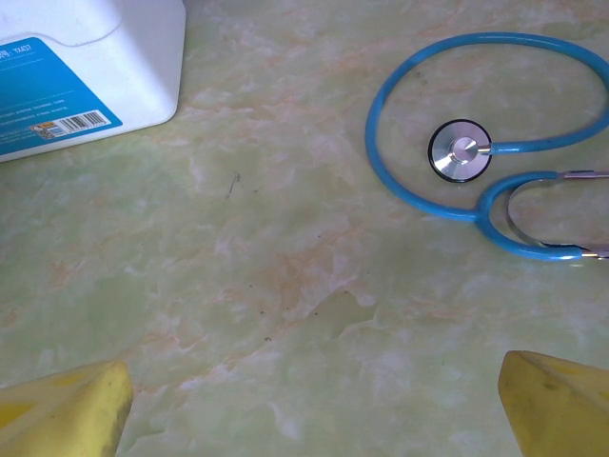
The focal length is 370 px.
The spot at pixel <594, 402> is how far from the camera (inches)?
2.5 in
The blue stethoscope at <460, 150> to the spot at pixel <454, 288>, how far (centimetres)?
9.8 cm
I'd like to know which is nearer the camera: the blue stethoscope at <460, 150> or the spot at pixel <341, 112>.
the blue stethoscope at <460, 150>
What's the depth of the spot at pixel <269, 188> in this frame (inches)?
12.1 in
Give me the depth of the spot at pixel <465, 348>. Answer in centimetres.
22.6 cm
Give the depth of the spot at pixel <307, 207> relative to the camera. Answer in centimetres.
29.3 cm
